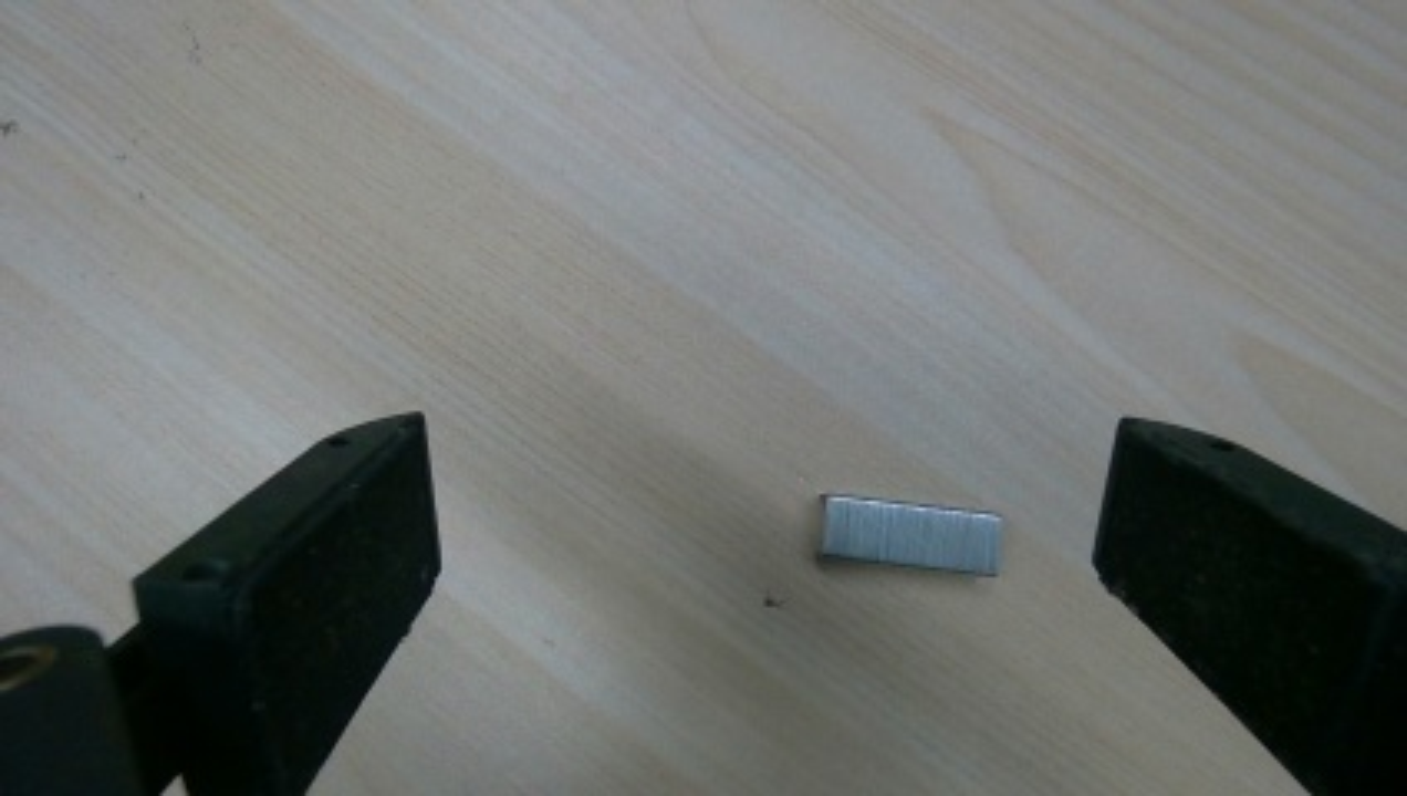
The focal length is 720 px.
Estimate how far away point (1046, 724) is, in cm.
14.4
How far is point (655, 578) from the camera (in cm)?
14.7
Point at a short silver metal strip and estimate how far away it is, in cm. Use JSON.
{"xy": [910, 535], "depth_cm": 14.3}
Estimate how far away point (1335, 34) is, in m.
0.171
